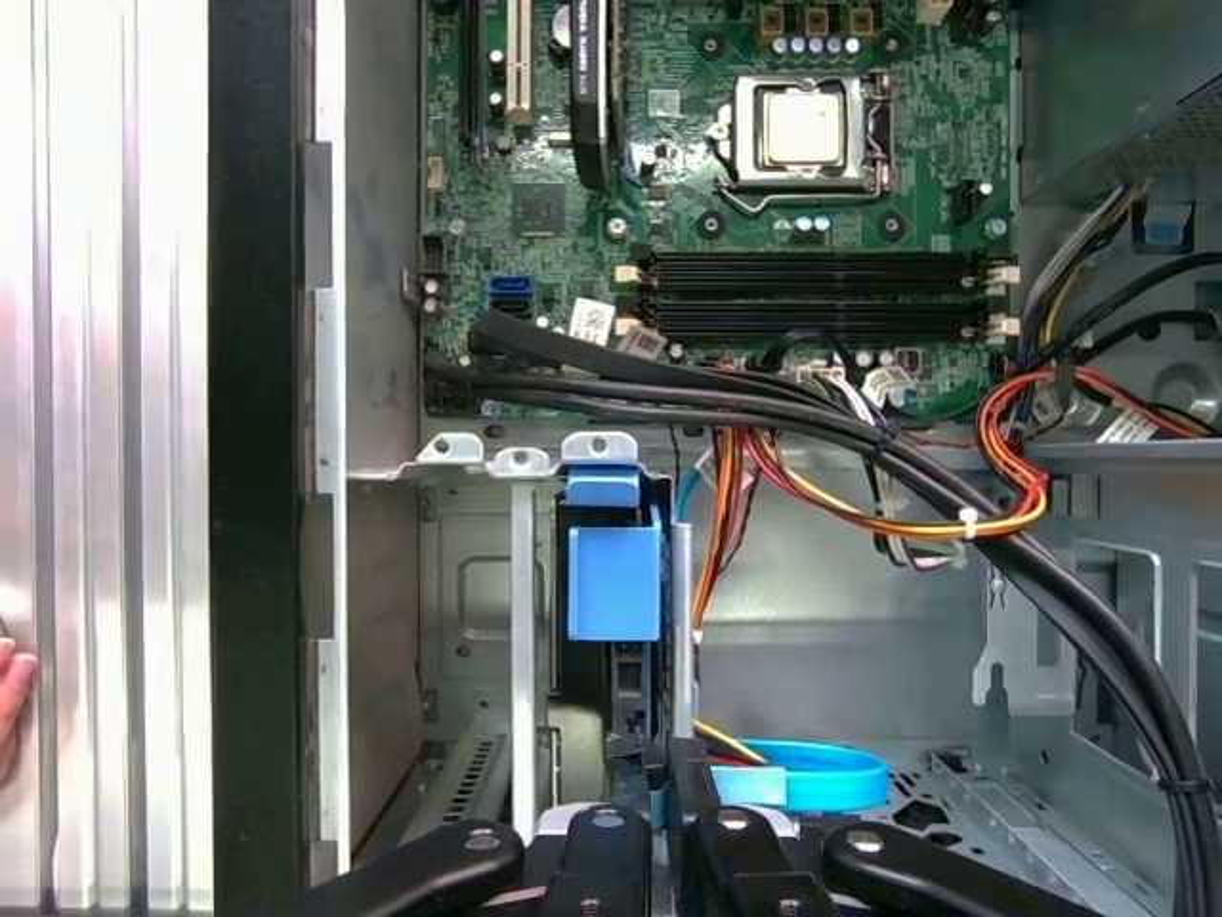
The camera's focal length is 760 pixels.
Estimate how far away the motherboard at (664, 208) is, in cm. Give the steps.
True span ≈ 24.3 cm
Edge pixels: (424, 208), (1009, 208)
Span in pixels = 1009 - 424 = 585 px
Distance = focal length · true span / span in pixels = 760 · 24.3 / 585 = 31.6 cm
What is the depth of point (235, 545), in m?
0.157
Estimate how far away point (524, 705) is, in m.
0.178
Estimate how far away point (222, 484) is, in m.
0.157
